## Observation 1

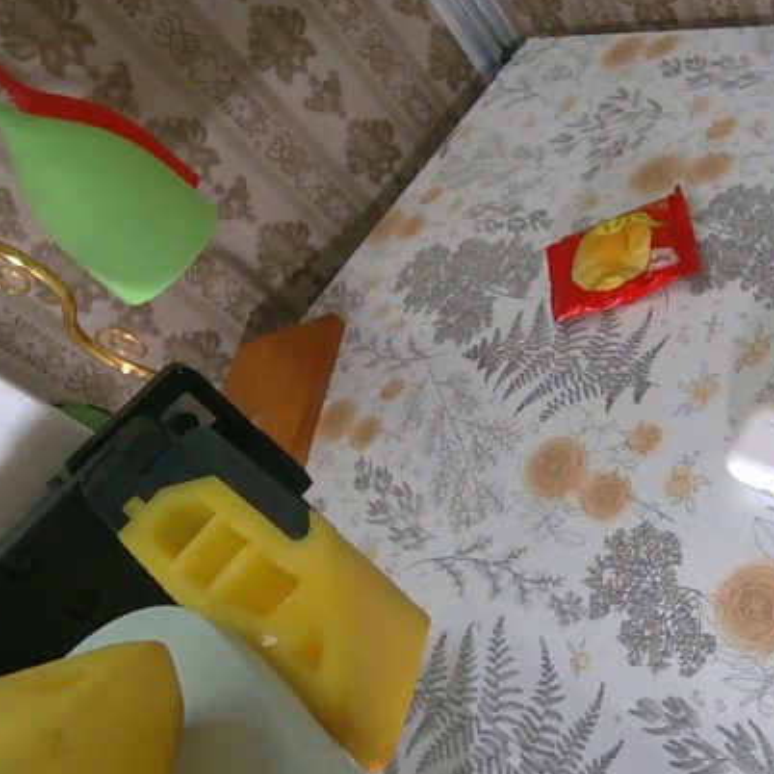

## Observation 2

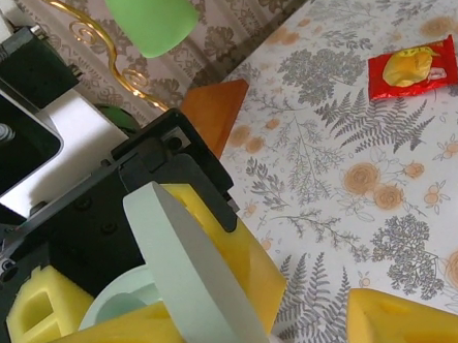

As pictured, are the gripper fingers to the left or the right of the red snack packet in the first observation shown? left
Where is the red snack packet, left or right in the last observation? right
